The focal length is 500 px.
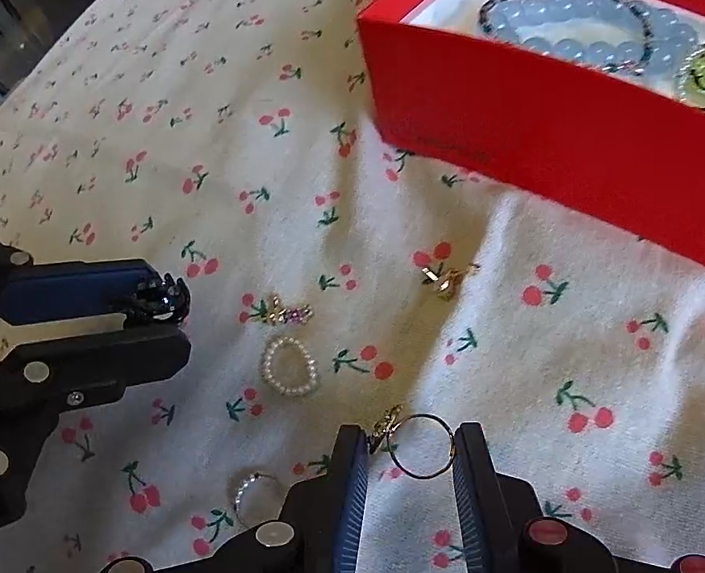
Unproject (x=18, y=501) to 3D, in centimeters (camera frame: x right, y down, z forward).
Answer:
(-7.5, 4.5, 8.4)

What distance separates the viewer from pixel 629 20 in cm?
13.7

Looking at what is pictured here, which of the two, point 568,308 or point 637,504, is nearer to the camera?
point 637,504

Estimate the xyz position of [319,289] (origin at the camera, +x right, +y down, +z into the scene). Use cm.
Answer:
(-1.1, 0.1, 16.7)

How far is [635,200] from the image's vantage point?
13.3 centimetres

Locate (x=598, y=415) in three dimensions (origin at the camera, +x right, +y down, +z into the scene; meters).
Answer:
(0.069, 0.036, 0.124)

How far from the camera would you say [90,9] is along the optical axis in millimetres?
394

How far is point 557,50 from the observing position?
0.137 m

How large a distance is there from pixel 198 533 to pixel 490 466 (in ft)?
0.323

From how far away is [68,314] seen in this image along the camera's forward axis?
14.4 centimetres

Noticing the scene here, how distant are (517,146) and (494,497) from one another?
10.8 centimetres

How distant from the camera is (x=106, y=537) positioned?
0.143m

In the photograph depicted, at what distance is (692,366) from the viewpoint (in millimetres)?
121

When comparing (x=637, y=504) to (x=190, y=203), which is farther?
(x=190, y=203)

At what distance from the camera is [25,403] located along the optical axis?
0.314ft

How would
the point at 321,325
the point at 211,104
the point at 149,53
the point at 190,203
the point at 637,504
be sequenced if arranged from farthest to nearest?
1. the point at 149,53
2. the point at 211,104
3. the point at 190,203
4. the point at 321,325
5. the point at 637,504

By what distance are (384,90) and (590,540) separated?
0.149 m

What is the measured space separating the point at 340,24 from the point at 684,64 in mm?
159

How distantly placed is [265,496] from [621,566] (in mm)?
105

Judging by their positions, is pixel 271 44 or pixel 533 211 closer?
pixel 533 211

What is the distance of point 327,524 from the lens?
0.082 metres

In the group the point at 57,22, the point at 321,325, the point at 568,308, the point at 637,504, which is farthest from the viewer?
the point at 57,22

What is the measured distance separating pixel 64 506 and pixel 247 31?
9.83 inches
